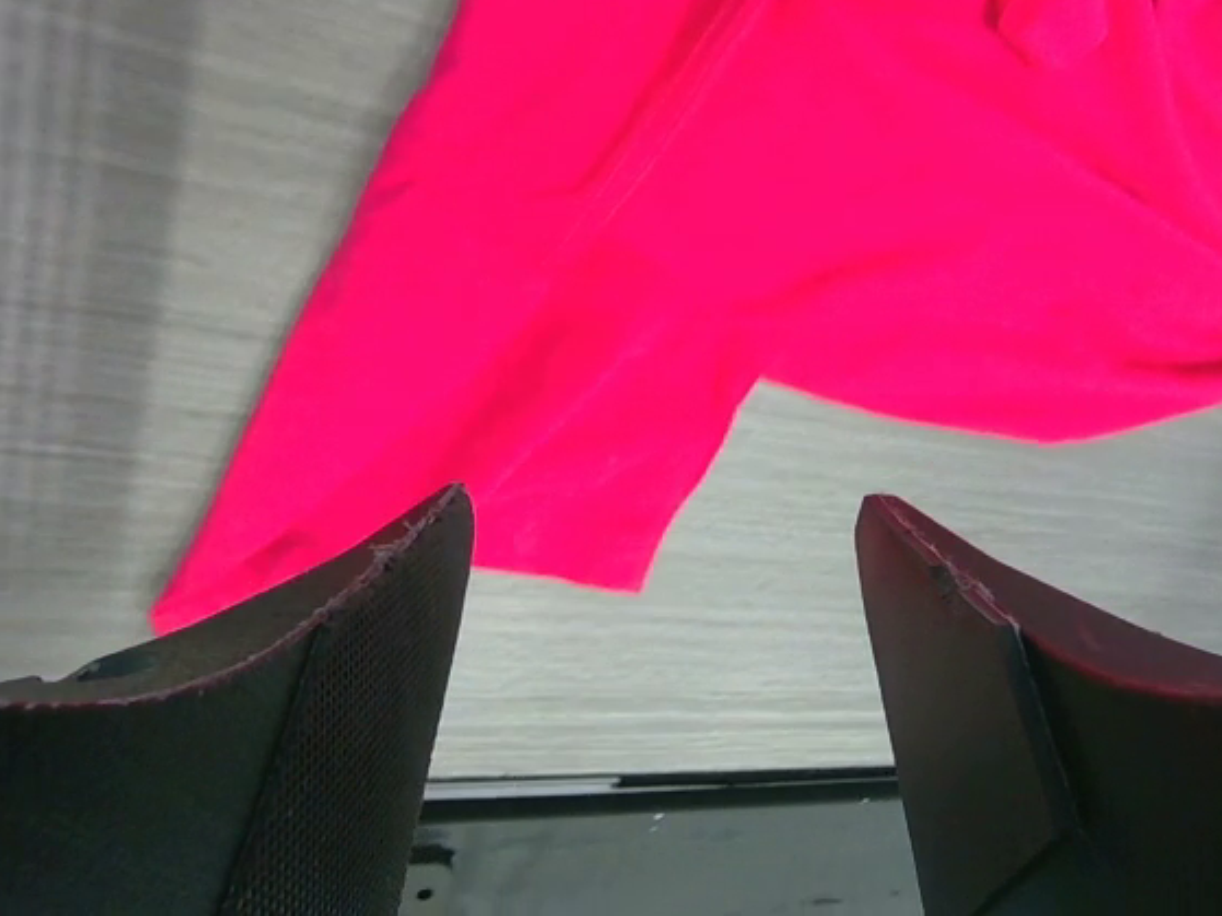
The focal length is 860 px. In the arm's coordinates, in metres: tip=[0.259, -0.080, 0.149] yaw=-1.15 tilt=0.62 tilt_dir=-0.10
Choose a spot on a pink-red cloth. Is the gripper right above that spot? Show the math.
Pink-red cloth: at (982, 149)
Where the gripper would land: (527, 315)
Offset right in the image ~ 0.162 m
Offset up in the image ~ 0.048 m
Image right, in the arm's axes = (cos(yaw), sin(yaw)) = (cos(-1.15), sin(-1.15)) = (0.408, -0.913)
Image up, in the arm's axes = (-sin(yaw), cos(yaw)) = (0.913, 0.408)
Move = offset right * image right + offset up * image up = 0.162 * (0.408, -0.913) + 0.048 * (0.913, 0.408) = (0.110, -0.128) m
Goal = tip + move = (0.259, -0.080) + (0.110, -0.128) = (0.369, -0.208) m
Distance to move = sqrt(0.110**2 + (-0.128)**2) = 0.169 m
Lined up (within 0.02 m)? 0.169 >= 0.02, so no
